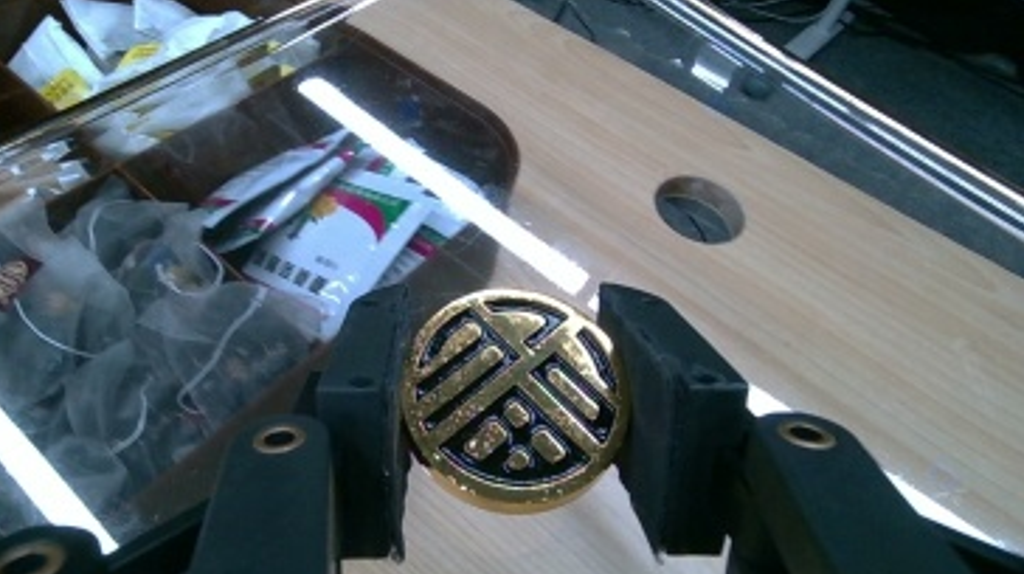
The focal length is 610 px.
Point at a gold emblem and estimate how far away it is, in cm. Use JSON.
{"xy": [513, 406], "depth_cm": 8.3}
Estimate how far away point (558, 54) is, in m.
0.41
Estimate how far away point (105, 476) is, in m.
0.17
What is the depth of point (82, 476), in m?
0.17
